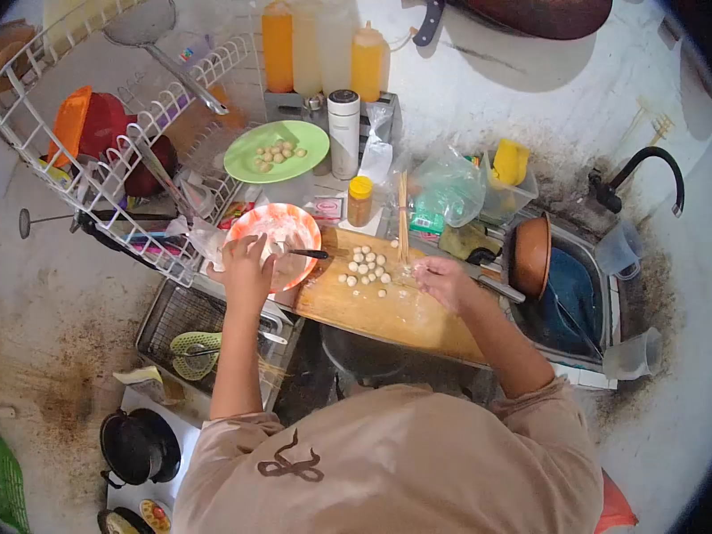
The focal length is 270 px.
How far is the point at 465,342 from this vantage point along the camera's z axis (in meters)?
0.479

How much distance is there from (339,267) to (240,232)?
0.681 feet

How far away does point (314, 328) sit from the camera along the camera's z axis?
3.915 ft

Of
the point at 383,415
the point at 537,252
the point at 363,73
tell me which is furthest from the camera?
the point at 537,252

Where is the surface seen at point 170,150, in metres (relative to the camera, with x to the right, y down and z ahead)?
(-0.434, -0.284, 0.495)

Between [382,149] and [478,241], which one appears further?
[478,241]

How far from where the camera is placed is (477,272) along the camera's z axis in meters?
0.540

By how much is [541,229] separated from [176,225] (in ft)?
2.466

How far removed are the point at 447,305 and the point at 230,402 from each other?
0.360 m

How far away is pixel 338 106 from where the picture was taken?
457mm

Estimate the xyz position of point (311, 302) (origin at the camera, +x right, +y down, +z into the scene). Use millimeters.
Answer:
(-82, 66, 498)

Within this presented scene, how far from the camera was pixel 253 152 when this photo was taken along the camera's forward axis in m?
0.473

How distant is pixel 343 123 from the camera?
0.500 m

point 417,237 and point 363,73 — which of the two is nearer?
point 363,73

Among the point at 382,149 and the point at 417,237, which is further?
the point at 417,237

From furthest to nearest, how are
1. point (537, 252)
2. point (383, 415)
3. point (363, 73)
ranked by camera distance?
point (537, 252) → point (363, 73) → point (383, 415)

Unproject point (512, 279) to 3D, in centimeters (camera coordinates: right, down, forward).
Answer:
(37.4, 2.7, 57.3)

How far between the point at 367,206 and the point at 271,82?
14.44 inches

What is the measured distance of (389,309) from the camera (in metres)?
0.498

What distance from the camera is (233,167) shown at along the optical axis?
43.9cm

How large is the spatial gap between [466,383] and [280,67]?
5.914 feet

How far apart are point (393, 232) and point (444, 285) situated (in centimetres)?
25.0

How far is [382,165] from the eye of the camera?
0.557m
